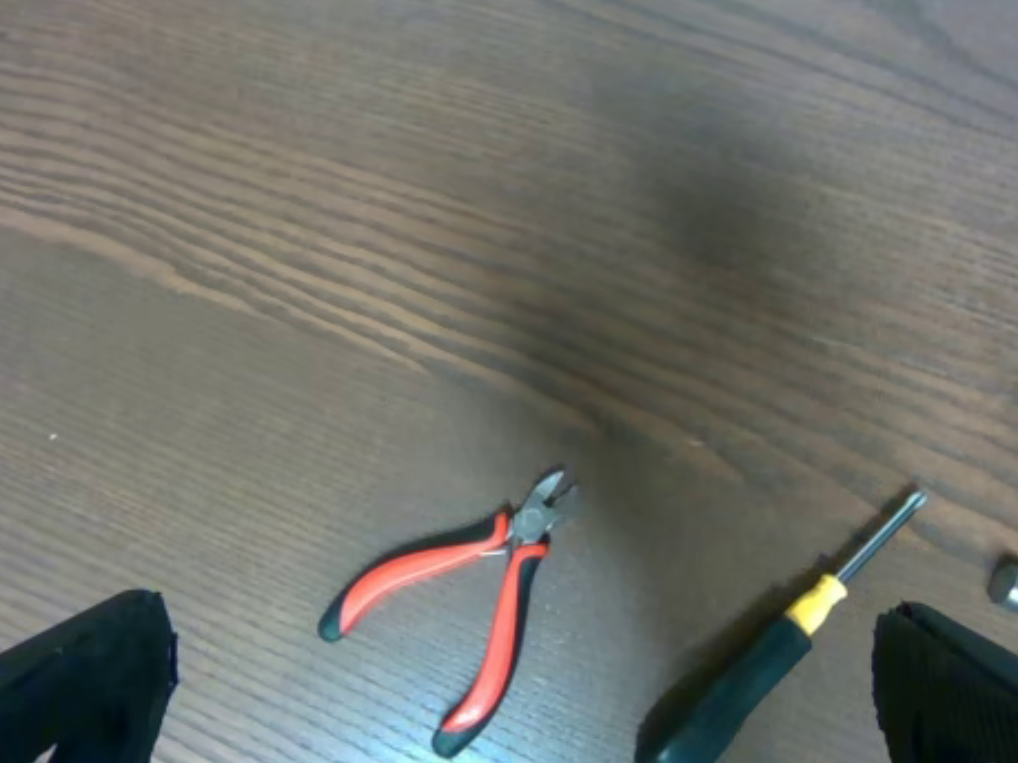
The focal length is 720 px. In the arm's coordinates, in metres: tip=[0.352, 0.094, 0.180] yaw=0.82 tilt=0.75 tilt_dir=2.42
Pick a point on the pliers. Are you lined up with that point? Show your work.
Pliers: at (513, 533)
Where the gripper would land if lowered vertically: (536, 612)
Error right in the picture ~ -0.009 m
Error up in the picture ~ 0.030 m
Picture right, in the arm's axes = (cos(yaw), sin(yaw)) = (cos(0.82), sin(0.82)) = (0.682, 0.731)
Picture up, in the arm's axes = (-sin(yaw), cos(yaw)) = (-0.731, 0.682)
Move = error right * picture right + error up * picture up = -0.009 * (0.682, 0.731) + 0.030 * (-0.731, 0.682) = (-0.028, 0.014) m
New position = tip + move = (0.352, 0.094) + (-0.028, 0.014) = (0.324, 0.108) m
Length of the move = sqrt((-0.028)**2 + 0.014**2) = 0.031 m
Lined up (within 0.02 m)? 0.031 >= 0.02, so no
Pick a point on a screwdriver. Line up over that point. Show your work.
Screwdriver: at (766, 666)
Where the gripper would land if lowered vertically: (536, 612)
Error right in the picture ~ 0.084 m
Error up in the picture ~ -0.018 m
Picture right, in the arm's axes = (cos(yaw), sin(yaw)) = (cos(0.82), sin(0.82)) = (0.682, 0.731)
Picture up, in the arm's axes = (-sin(yaw), cos(yaw)) = (-0.731, 0.682)
Move = error right * picture right + error up * picture up = 0.084 * (0.682, 0.731) + (-0.018) * (-0.731, 0.682) = (0.070, 0.049) m
New position = tip + move = (0.352, 0.094) + (0.070, 0.049) = (0.422, 0.143) m
Length of the move = sqrt(0.070**2 + 0.049**2) = 0.085 m
Lined up before the move (within 0.02 m)? 0.085 >= 0.02, so no
